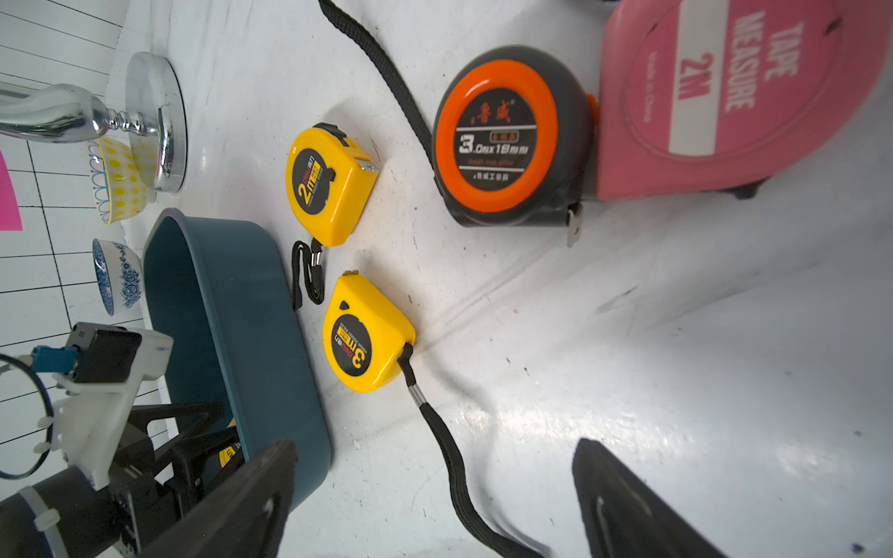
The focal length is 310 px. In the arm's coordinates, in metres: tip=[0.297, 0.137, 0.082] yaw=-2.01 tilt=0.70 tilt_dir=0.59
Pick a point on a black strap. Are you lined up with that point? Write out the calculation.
Black strap: at (479, 528)
Going straight down, the gripper lands at: (521, 376)
Gap right in the picture ≈ -0.017 m
Gap up in the picture ≈ -0.079 m
Picture right, in the arm's axes = (cos(yaw), sin(yaw)) = (cos(-2.01), sin(-2.01)) = (-0.425, -0.905)
Picture up, in the arm's axes = (-sin(yaw), cos(yaw)) = (0.905, -0.425)
Move = gap right × picture right + gap up × picture up = -0.017 × (-0.425, -0.905) + (-0.079) × (0.905, -0.425) = (-0.064, 0.049) m
Goal = tip + move = (0.297, 0.137) + (-0.064, 0.049) = (0.233, 0.186) m
Length of the move = √((-0.064)² + 0.049²) = 0.081 m
Lined up (within 0.02 m)? 0.081 ≥ 0.02, so no
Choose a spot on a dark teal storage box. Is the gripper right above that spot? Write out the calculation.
Dark teal storage box: at (218, 299)
Going straight down, the gripper lands at: (521, 376)
Gap right in the picture ≈ -0.190 m
Gap up in the picture ≈ 0.023 m
Picture right, in the arm's axes = (cos(yaw), sin(yaw)) = (cos(-2.01), sin(-2.01)) = (-0.425, -0.905)
Picture up, in the arm's axes = (-sin(yaw), cos(yaw)) = (0.905, -0.425)
Move = gap right × picture right + gap up × picture up = -0.190 × (-0.425, -0.905) + 0.023 × (0.905, -0.425) = (0.102, 0.162) m
Goal = tip + move = (0.297, 0.137) + (0.102, 0.162) = (0.399, 0.299) m
Length of the move = √(0.102² + 0.162²) = 0.191 m
Lined up (within 0.02 m)? 0.191 ≥ 0.02, so no
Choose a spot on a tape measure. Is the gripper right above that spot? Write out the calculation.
Tape measure: at (513, 122)
Going straight down, the gripper lands at: (521, 376)
Gap right in the picture ≈ 0.009 m, ignoring height (the point only appears left of the landing spot because of the viewpoint)
Gap up in the picture ≈ 0.097 m
Picture right, in the arm's axes = (cos(yaw), sin(yaw)) = (cos(-2.01), sin(-2.01)) = (-0.425, -0.905)
Picture up, in the arm's axes = (-sin(yaw), cos(yaw)) = (0.905, -0.425)
Move = gap right × picture right + gap up × picture up = 0.009 × (-0.425, -0.905) + 0.097 × (0.905, -0.425) = (0.084, -0.049) m
Goal = tip + move = (0.297, 0.137) + (0.084, -0.049) = (0.381, 0.088) m
Length of the move = √(0.084² + (-0.049)²) = 0.097 m
Lined up (within 0.02 m)? 0.097 ≥ 0.02, so no
